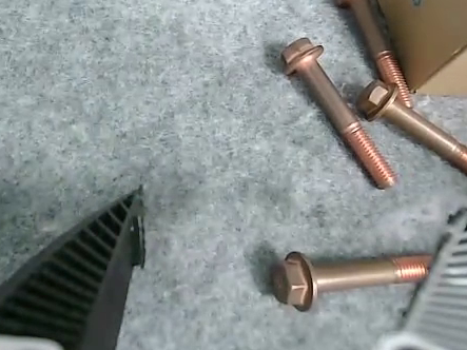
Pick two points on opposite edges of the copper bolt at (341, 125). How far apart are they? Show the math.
Real span ≈ 6.4 cm
Edge pixels: (294, 43), (369, 174)
Span in the image = √((369 − 294)² + (174 − 43)²) = 151 px
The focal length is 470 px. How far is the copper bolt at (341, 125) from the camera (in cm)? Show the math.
Distance = focal length × real span / span in the image = 470 × 6.4 / 151 = 19.9 cm
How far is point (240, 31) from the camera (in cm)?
22.3
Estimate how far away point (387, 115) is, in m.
0.21
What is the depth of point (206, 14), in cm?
22.4
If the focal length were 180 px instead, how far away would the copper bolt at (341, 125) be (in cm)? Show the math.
Distance = focal length × real span / span in the image = 180 × 6.4 / 151 = 7.6 cm
